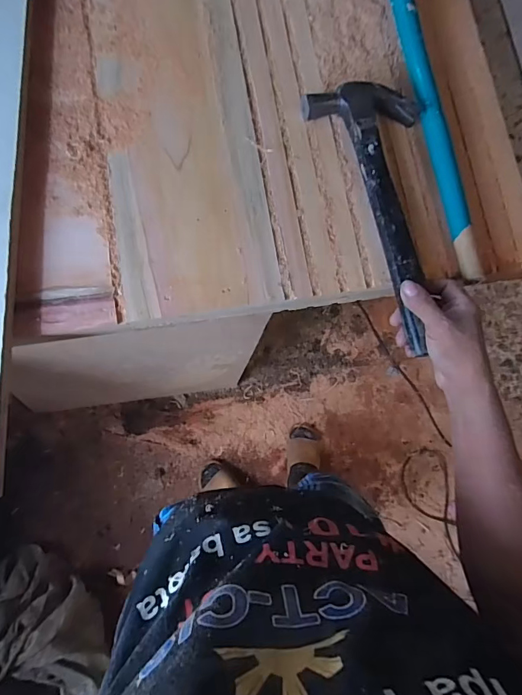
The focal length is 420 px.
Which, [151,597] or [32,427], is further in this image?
[32,427]

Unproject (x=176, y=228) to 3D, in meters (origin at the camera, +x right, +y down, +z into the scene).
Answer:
(-0.093, -0.132, 0.465)

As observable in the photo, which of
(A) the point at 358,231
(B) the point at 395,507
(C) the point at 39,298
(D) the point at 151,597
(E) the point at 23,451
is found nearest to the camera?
(D) the point at 151,597

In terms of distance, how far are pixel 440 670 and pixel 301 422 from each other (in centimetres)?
113.6

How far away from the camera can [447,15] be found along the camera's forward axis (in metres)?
0.548

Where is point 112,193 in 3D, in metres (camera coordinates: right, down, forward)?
(-0.164, -0.171, 0.465)

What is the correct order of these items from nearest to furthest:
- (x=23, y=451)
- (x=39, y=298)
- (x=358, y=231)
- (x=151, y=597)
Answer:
(x=151, y=597) < (x=39, y=298) < (x=358, y=231) < (x=23, y=451)

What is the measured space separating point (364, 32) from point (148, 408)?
1.060 metres

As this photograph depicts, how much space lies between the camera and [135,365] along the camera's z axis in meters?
1.014

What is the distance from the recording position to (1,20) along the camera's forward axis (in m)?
0.464

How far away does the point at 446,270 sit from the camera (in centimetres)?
48.8

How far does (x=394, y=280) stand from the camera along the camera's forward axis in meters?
0.463

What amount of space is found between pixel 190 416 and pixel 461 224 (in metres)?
1.015

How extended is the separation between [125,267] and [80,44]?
281 millimetres

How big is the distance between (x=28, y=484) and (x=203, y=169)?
1019mm

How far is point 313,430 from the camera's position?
1322 millimetres

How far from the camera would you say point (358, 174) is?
0.495 metres

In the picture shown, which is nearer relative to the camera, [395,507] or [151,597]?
[151,597]

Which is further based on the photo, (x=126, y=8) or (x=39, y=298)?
(x=126, y=8)

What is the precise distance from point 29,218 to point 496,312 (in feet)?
4.238

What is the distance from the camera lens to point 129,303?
44.5cm

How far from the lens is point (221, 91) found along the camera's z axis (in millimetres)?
498

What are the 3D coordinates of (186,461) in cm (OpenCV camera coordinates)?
(-23.1, 35.3, 129.5)
